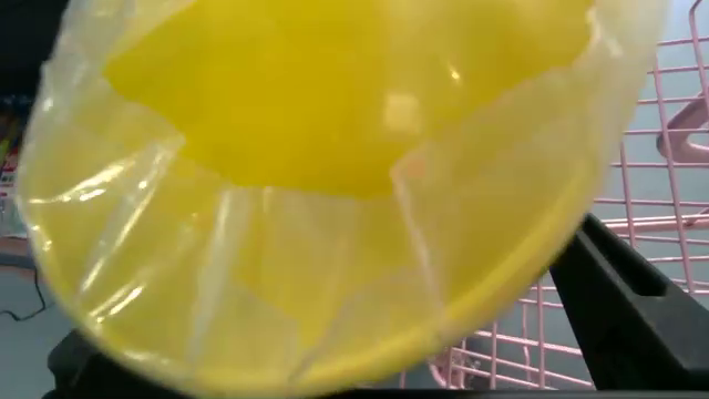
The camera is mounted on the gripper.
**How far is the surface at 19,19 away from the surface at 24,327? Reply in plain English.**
It comes to 50.4 inches.

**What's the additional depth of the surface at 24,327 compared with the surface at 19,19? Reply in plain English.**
It's 31.0 inches deeper.

